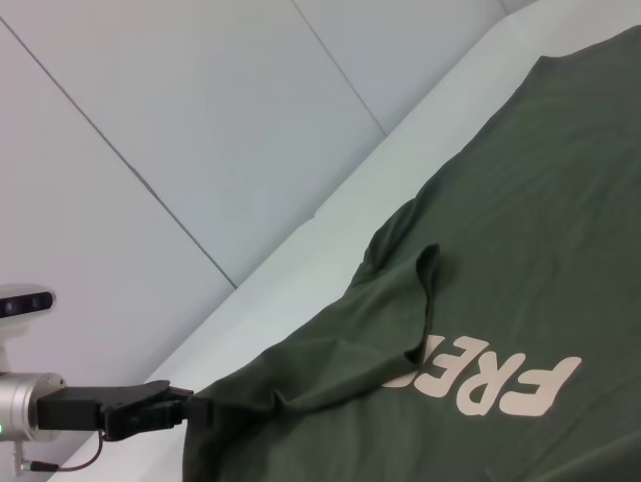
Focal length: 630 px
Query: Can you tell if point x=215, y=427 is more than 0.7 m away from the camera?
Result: nope
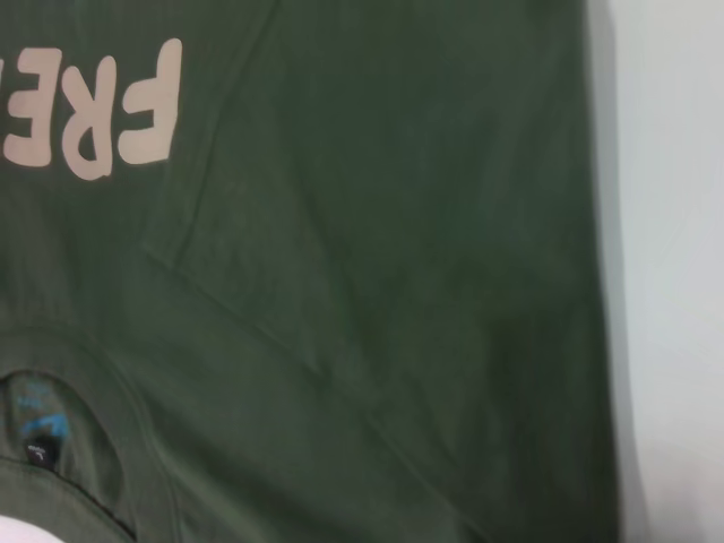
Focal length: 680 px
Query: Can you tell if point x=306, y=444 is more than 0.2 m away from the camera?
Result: yep
